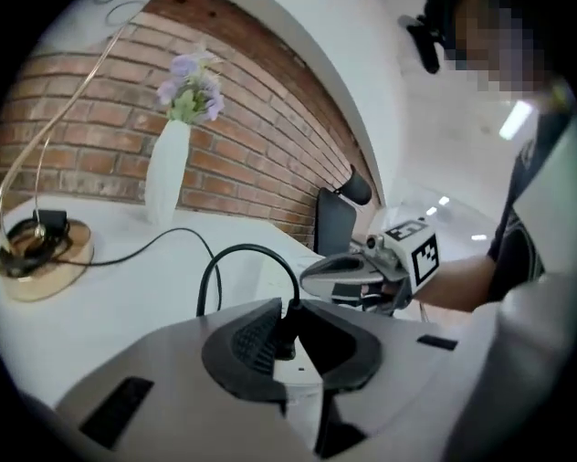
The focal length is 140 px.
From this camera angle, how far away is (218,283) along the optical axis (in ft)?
0.586

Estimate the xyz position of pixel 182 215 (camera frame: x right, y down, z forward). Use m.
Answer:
(-0.288, -0.041, 0.320)

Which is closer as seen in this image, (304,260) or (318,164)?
(304,260)

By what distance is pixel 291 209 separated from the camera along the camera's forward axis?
27.56 inches

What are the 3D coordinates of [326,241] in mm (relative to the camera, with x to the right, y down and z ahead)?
(205, 57, 729)

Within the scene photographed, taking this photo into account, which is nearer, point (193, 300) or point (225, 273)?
point (193, 300)

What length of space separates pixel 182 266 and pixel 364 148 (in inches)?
45.83

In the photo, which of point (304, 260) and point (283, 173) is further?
point (283, 173)

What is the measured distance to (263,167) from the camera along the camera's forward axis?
48.9cm

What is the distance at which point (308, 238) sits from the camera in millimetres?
944

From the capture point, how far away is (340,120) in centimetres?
65.9

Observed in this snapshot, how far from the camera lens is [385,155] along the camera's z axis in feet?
3.433

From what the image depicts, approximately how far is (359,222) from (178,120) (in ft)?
6.436

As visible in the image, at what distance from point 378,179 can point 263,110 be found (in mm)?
1353

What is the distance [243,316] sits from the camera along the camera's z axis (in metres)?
0.069

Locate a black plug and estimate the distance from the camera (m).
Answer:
(285, 333), 0.099 m

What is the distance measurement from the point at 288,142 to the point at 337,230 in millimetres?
553

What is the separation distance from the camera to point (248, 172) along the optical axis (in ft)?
1.500
